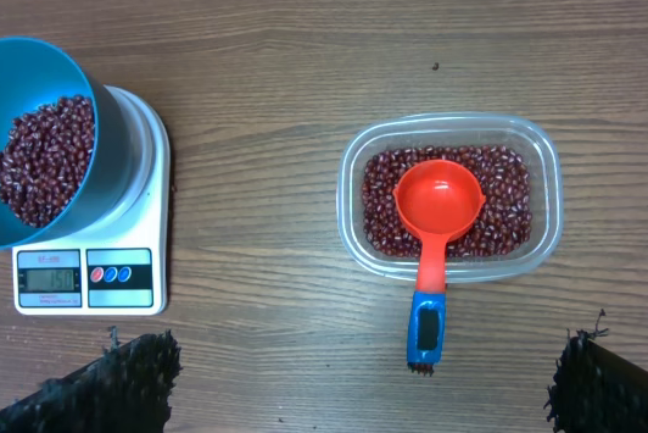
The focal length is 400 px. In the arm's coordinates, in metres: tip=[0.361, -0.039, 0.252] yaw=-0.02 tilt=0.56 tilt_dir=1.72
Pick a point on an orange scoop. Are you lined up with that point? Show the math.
Orange scoop: pixel (437, 193)
Going straight down, the gripper lands at: (402, 286)
Gap right in the picture ≈ 0.029 m
Gap up in the picture ≈ 0.076 m
Picture right, in the arm's axes = (cos(yaw), sin(yaw)) = (cos(-0.02), sin(-0.02)) = (1.000, -0.020)
Picture up, in the arm's axes = (-sin(yaw), cos(yaw)) = (0.020, 1.000)
Move = gap right × picture right + gap up × picture up = 0.029 × (1.000, -0.020) + 0.076 × (0.020, 1.000) = (0.031, 0.075) m
Goal = tip + move = (0.361, -0.039) + (0.031, 0.075) = (0.392, 0.036) m
Length of the move = √(0.031² + 0.075²) = 0.081 m
Lined up (within 0.02 m)? 0.081 ≥ 0.02, so no
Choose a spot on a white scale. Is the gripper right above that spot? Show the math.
White scale: pixel (90, 273)
Going straight down, the gripper lands at: (402, 286)
Gap right in the picture ≈ -0.293 m
Gap up in the picture ≈ 0.006 m
Picture right, in the arm's axes = (cos(yaw), sin(yaw)) = (cos(-0.02), sin(-0.02)) = (1.000, -0.020)
Picture up, in the arm's axes = (-sin(yaw), cos(yaw)) = (0.020, 1.000)
Move = gap right × picture right + gap up × picture up = -0.293 × (1.000, -0.020) + 0.006 × (0.020, 1.000) = (-0.293, 0.012) m
Goal = tip + move = (0.361, -0.039) + (-0.293, 0.012) = (0.068, -0.027) m
Length of the move = √((-0.293)² + 0.012²) = 0.293 m
Lined up (within 0.02 m)? 0.293 ≥ 0.02, so no
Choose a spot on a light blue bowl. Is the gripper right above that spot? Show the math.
Light blue bowl: pixel (34, 75)
Going straight down, the gripper lands at: (402, 286)
Gap right in the picture ≈ -0.321 m
Gap up in the picture ≈ 0.181 m
Picture right, in the arm's axes = (cos(yaw), sin(yaw)) = (cos(-0.02), sin(-0.02)) = (1.000, -0.020)
Picture up, in the arm's axes = (-sin(yaw), cos(yaw)) = (0.020, 1.000)
Move = gap right × picture right + gap up × picture up = -0.321 × (1.000, -0.020) + 0.181 × (0.020, 1.000) = (-0.317, 0.187) m
Goal = tip + move = (0.361, -0.039) + (-0.317, 0.187) = (0.044, 0.148) m
Length of the move = √((-0.317)² + 0.187²) = 0.368 m
Lined up (within 0.02 m)? 0.368 ≥ 0.02, so no
